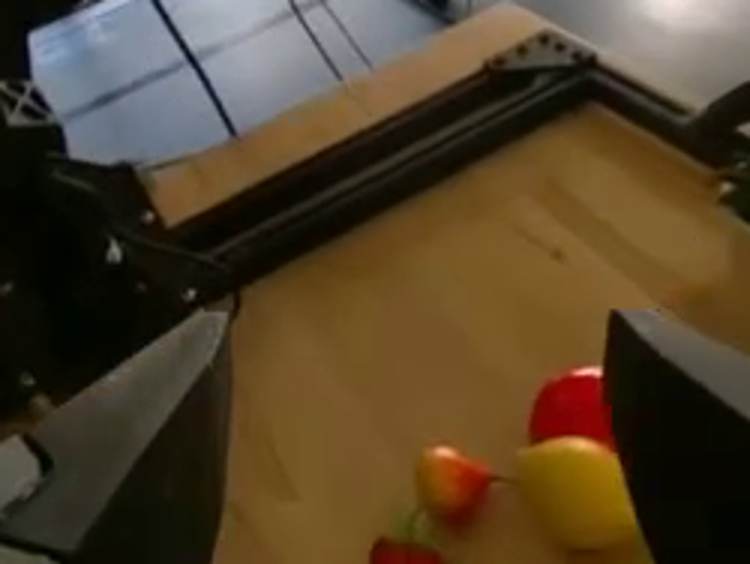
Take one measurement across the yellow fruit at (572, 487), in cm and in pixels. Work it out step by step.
Real size ≈ 4.5 cm
Edges: (559, 440), (590, 550)
Size in the image = √((590 − 559)² + (550 − 440)²) = 114 px
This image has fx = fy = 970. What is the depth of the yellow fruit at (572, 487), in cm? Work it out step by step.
Distance from the camera = focal length × real size / size in the image = 970 × 4.5 / 114 = 38.3 cm
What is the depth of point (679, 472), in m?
0.088
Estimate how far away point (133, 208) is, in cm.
69.5
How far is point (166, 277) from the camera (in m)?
0.611
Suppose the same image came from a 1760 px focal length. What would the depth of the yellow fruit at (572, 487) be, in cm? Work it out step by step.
Distance from the camera = focal length × real size / size in the image = 1760 × 4.5 / 114 = 69.5 cm
